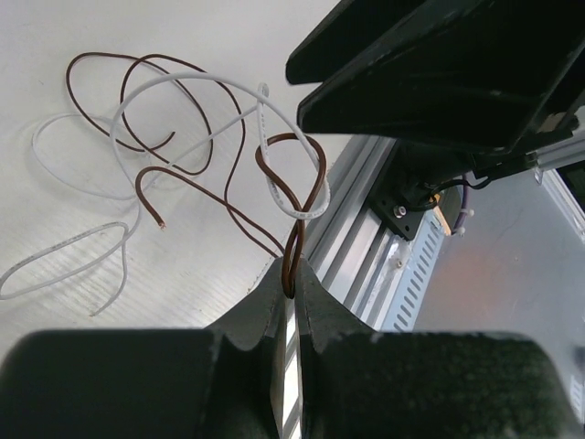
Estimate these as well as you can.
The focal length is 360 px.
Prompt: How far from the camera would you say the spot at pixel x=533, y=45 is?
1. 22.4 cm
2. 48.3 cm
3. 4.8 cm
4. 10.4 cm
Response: 4.

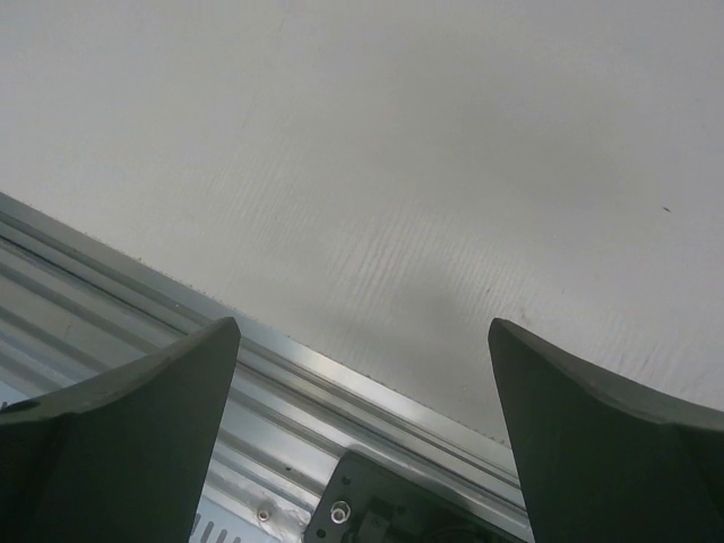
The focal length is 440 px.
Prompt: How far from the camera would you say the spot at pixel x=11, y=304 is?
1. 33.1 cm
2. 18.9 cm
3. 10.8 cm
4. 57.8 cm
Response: 1.

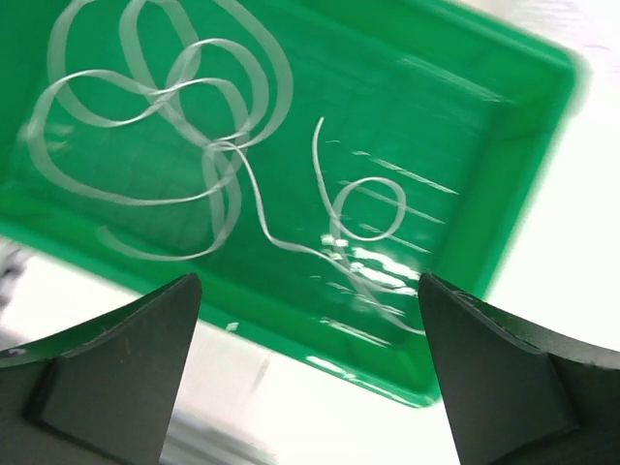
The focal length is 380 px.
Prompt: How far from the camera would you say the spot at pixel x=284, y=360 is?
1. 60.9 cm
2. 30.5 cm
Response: 2.

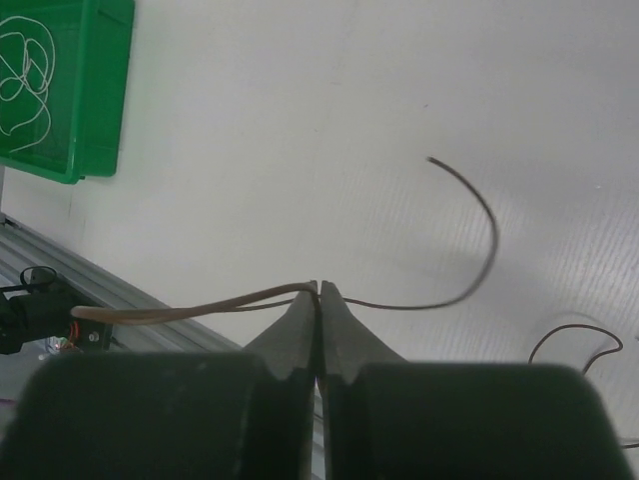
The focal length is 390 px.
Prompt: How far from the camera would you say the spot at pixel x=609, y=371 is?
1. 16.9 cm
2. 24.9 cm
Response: 2.

